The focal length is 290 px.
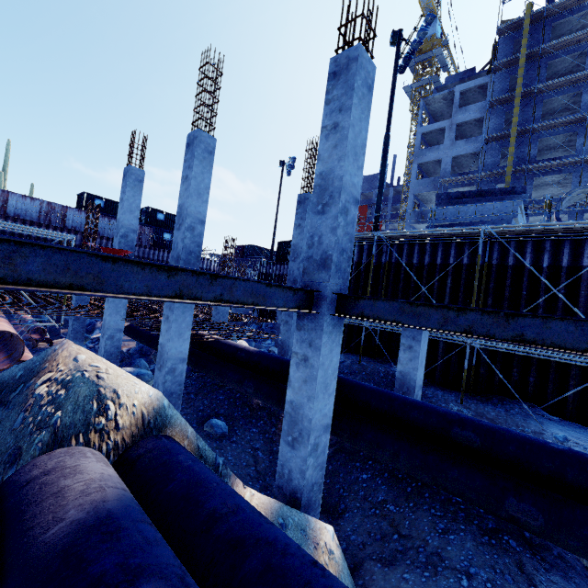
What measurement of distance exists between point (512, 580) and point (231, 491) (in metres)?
4.49

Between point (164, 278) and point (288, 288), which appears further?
point (288, 288)

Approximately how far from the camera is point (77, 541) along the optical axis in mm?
1891

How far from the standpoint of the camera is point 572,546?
13.6 feet

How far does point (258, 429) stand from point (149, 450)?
6495 millimetres

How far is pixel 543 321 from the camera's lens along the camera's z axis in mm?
3232

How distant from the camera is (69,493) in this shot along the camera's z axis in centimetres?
227

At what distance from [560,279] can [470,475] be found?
8.63 m

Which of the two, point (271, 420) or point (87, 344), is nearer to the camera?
point (271, 420)

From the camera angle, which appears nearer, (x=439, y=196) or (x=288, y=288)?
(x=288, y=288)

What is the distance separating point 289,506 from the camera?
489cm

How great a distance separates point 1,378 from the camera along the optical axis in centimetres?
416

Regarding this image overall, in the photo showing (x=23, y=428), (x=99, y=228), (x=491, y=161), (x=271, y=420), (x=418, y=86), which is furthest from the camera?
(x=418, y=86)

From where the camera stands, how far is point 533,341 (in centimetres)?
327

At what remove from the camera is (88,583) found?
64.9 inches

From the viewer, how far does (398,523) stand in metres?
5.60

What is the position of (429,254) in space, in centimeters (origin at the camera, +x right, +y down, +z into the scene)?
(596, -176, 1292)

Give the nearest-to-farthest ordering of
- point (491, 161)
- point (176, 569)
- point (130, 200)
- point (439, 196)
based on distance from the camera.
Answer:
point (176, 569), point (130, 200), point (439, 196), point (491, 161)

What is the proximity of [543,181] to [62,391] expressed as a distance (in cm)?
4253

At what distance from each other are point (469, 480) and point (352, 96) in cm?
675

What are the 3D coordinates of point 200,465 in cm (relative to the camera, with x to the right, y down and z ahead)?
(-107, 197, 339)

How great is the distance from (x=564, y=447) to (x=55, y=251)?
7.27 metres

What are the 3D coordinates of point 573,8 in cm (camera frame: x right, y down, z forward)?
(2751, -2805, 2891)
